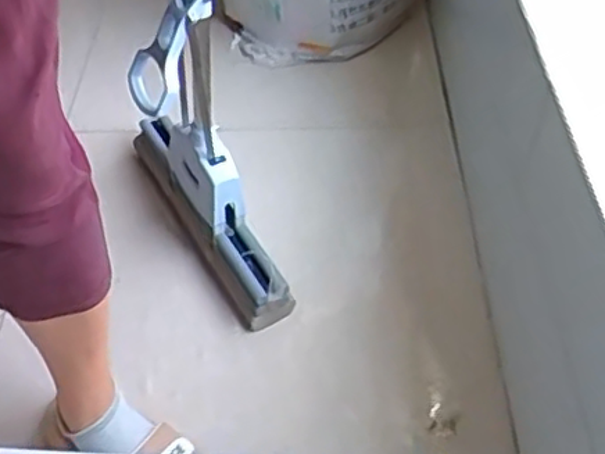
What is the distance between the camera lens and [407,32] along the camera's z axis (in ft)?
4.515

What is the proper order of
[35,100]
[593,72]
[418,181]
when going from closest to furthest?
[35,100]
[593,72]
[418,181]

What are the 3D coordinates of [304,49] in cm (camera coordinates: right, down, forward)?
(0.3, -29.6, 130.4)

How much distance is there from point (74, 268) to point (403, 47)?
860 mm

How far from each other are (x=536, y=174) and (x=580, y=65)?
0.717ft

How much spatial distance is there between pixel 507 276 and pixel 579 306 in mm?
232

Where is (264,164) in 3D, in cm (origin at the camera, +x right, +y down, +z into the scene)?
(-7.1, -11.5, 143.6)

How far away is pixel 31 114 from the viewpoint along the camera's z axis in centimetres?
52.7

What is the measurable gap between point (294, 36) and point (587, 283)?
761mm

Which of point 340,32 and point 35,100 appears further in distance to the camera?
point 340,32

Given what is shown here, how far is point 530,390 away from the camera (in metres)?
0.819

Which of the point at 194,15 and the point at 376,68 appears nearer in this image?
the point at 194,15

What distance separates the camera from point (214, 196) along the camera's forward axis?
97.3 centimetres

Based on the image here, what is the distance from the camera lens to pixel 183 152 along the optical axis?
3.277 ft

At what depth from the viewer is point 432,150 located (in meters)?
1.243

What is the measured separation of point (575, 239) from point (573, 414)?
5.85 inches

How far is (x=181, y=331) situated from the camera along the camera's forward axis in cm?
97.6

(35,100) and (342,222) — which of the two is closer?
(35,100)

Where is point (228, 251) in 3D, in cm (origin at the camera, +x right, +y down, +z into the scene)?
(-9.3, 3.1, 98.0)

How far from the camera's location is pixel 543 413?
30.89 inches

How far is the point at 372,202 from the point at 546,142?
0.585 m

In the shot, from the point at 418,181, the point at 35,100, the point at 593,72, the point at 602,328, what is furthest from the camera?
the point at 418,181

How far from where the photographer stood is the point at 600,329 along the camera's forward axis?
0.636m
